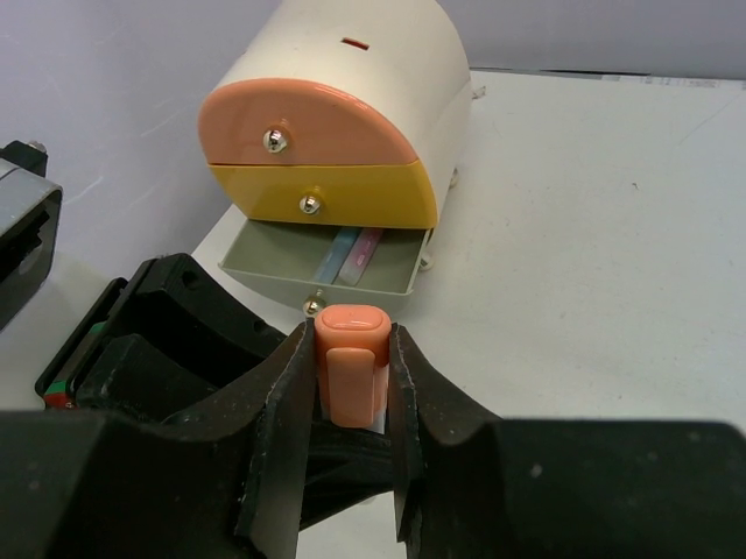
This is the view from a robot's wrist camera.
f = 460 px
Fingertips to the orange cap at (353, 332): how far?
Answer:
1.4 centimeters
